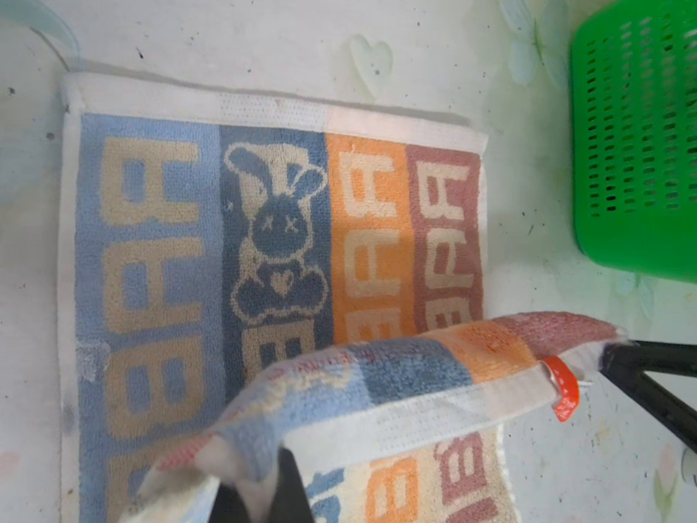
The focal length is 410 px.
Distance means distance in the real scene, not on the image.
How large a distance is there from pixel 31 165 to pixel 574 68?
411 millimetres

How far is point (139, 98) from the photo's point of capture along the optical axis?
157mm

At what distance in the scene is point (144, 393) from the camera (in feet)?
0.519

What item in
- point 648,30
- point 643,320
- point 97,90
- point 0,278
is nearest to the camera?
point 0,278

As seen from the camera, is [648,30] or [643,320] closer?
[648,30]

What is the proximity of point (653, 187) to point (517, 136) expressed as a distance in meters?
0.092

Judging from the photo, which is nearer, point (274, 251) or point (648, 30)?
point (274, 251)

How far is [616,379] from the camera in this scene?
244 mm

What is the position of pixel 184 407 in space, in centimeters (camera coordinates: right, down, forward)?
(-7.2, 6.0, 16.9)

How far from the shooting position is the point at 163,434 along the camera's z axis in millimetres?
164

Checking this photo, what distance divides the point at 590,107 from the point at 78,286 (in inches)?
15.46

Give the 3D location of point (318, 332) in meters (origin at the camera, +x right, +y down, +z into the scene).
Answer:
(-0.018, 0.034, 0.217)

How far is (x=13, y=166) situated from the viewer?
0.417 ft

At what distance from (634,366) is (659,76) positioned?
204 mm

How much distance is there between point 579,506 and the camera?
386mm

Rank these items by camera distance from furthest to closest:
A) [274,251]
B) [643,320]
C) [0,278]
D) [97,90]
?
[643,320] > [274,251] > [97,90] > [0,278]

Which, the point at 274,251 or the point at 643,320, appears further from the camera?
the point at 643,320

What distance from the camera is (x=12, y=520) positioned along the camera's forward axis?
0.418ft

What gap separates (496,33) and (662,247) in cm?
18.2

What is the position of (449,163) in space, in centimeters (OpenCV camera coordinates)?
(6.2, -6.1, 28.8)

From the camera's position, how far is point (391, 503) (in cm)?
23.7

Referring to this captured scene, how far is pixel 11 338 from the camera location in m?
0.127

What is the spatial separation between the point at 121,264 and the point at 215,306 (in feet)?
0.148
